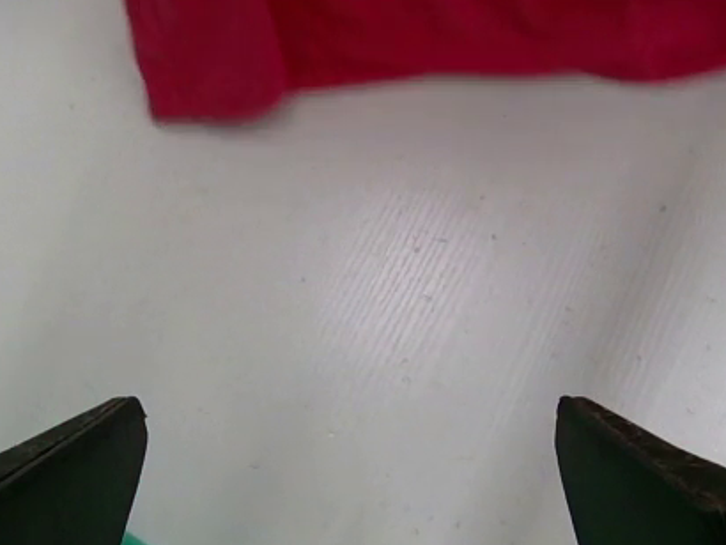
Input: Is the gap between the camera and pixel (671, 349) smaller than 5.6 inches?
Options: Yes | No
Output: No
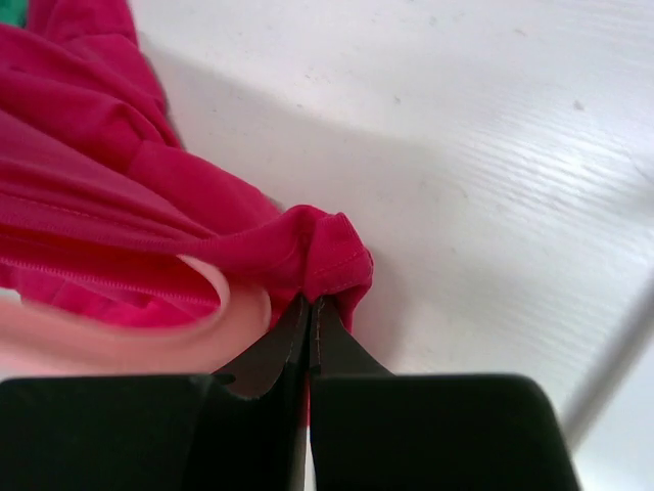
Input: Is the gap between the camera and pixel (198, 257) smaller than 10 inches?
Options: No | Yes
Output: Yes
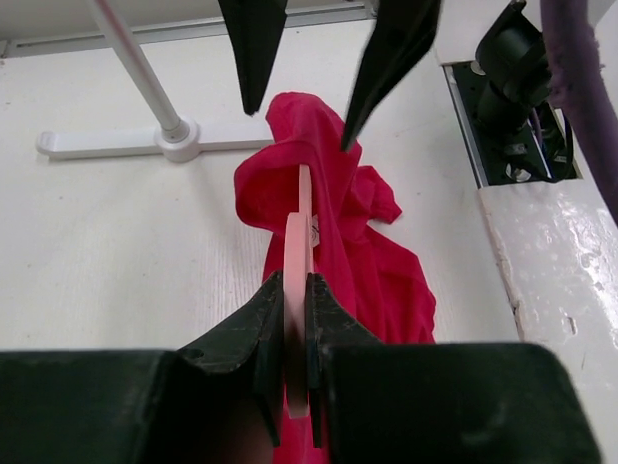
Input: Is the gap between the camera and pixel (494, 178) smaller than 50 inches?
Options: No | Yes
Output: Yes
